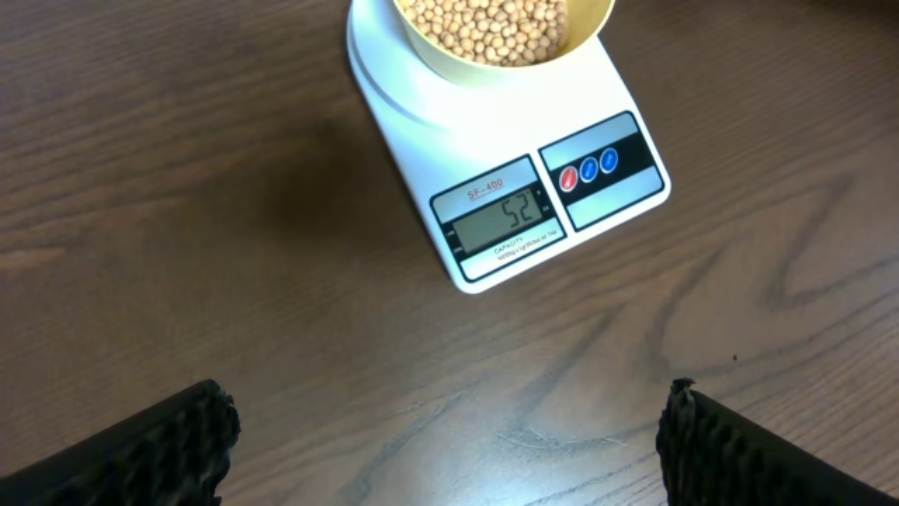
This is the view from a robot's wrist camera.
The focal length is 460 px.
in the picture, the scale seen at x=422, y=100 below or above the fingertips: Above
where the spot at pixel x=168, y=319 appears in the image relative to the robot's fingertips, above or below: Above
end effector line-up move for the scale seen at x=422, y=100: Left: 0.02 metres and up: 0.04 metres
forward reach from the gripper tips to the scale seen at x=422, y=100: 0.20 metres
